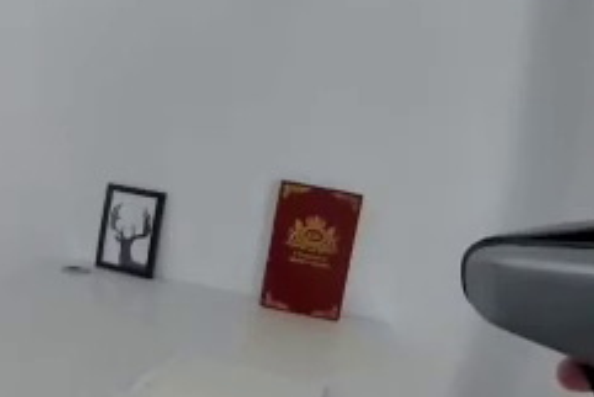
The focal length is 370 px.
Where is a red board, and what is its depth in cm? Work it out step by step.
Pixel: (311, 250)
Endpoints: (269, 242), (351, 258)
Size in the image = sqrt((351 - 269)^2 + (258 - 242)^2) = 84 px
Physical size ≈ 17.3 cm
Depth = focal length * physical size / size in the image = 370 * 17.3 / 84 = 76.2 cm
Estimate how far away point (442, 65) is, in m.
0.753
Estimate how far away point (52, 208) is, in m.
0.831
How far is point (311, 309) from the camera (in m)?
0.767
